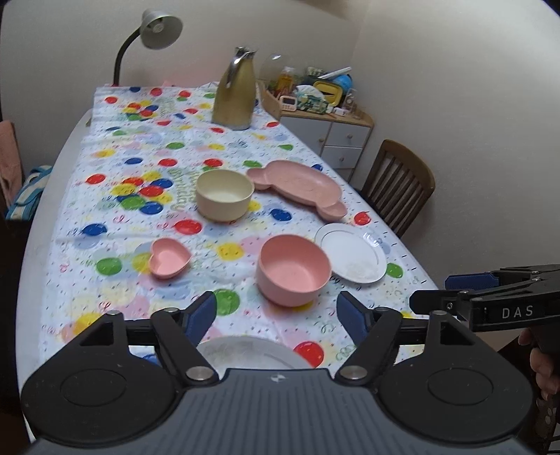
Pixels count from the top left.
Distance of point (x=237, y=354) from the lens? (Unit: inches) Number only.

11.4

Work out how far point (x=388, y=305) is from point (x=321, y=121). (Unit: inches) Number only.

36.5

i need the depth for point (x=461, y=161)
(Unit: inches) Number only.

34.9

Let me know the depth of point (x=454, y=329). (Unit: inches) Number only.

3.0

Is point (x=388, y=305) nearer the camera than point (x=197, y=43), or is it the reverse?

point (x=388, y=305)

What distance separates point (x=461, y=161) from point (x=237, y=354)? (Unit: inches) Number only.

44.3

